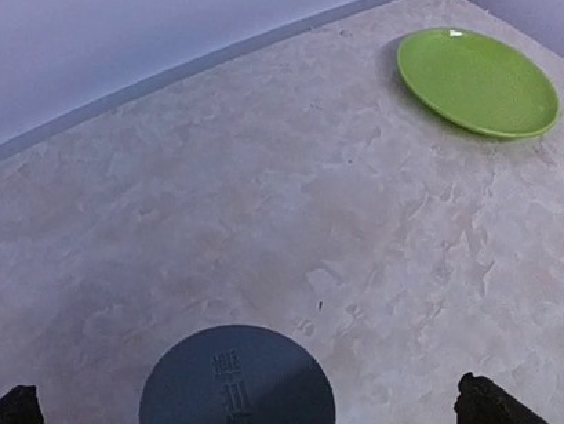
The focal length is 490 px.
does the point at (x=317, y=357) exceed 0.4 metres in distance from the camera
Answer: no
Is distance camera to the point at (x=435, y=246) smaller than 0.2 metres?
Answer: no
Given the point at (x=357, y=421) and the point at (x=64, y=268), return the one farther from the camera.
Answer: the point at (x=64, y=268)
